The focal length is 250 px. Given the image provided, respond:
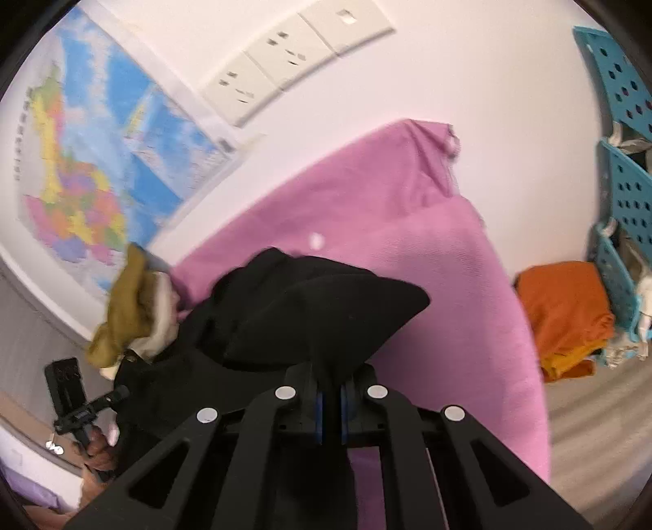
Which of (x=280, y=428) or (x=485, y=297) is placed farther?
(x=485, y=297)

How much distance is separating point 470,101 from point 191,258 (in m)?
0.566

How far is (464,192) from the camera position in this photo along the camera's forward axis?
34.1 cm

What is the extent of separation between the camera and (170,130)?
0.280 meters

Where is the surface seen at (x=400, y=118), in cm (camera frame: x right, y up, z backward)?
(9.5, 21.0, -26.9)

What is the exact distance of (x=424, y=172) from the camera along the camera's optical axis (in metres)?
0.299

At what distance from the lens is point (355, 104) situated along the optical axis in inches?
10.34

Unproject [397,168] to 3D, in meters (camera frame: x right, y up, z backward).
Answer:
(0.092, 0.148, -0.302)

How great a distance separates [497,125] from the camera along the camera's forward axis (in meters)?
0.245

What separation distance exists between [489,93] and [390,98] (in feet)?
0.472

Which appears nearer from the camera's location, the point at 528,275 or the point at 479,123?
the point at 479,123

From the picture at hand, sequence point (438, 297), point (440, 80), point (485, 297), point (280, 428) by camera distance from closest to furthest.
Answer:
1. point (280, 428)
2. point (485, 297)
3. point (438, 297)
4. point (440, 80)

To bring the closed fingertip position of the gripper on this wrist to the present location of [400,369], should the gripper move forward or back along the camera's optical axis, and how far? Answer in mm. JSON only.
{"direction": "forward", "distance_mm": 33}

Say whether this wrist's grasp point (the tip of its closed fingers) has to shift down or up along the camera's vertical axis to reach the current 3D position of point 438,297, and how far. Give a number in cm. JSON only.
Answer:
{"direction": "up", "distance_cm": 2.3}

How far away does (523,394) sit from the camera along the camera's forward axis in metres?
0.100

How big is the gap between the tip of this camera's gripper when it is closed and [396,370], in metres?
0.065

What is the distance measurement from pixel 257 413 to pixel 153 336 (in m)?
0.454

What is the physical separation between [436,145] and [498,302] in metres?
0.241

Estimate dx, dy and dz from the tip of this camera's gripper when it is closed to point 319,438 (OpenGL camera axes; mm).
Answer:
(-3, -10, 65)

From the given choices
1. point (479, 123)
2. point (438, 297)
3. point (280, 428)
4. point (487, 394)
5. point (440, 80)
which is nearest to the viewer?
point (280, 428)

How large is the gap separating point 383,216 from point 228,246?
10.93 inches

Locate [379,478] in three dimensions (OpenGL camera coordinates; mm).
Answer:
(32, -124, -118)

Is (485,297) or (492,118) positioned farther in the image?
(492,118)

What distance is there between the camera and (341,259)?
27.0cm

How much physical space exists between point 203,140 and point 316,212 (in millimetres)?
211

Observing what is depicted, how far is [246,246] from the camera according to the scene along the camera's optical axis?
42.8 cm

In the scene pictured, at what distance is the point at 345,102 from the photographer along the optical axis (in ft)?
0.858
